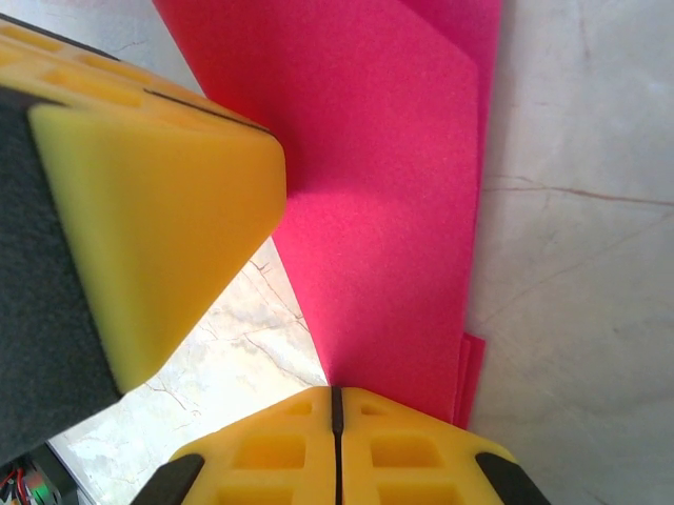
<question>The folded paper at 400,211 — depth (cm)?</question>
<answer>6.8cm</answer>
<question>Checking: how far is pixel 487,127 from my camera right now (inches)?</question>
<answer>2.3in</answer>
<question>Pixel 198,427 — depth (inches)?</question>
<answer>5.6in</answer>
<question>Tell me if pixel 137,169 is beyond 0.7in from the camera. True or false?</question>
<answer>True</answer>
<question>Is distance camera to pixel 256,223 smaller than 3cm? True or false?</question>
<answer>False</answer>
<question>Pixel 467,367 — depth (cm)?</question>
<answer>7.2cm</answer>
